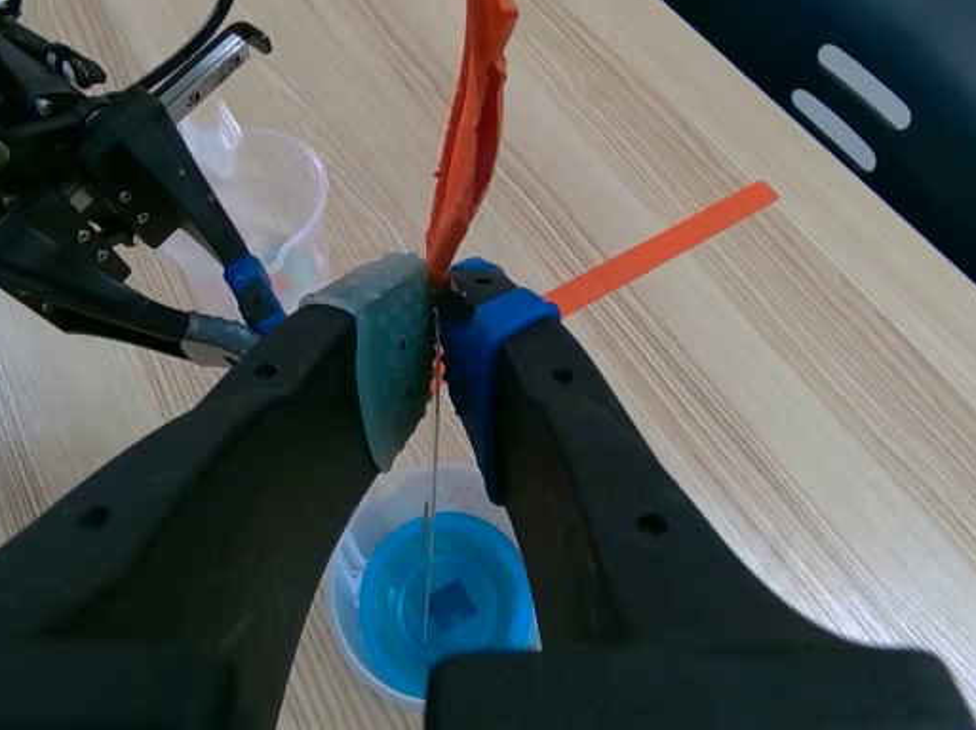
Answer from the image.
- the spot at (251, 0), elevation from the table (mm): 0
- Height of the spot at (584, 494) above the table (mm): 332
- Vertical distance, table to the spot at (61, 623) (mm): 340
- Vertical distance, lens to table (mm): 401
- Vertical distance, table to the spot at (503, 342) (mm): 313
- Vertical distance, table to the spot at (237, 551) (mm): 320
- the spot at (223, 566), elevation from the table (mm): 322
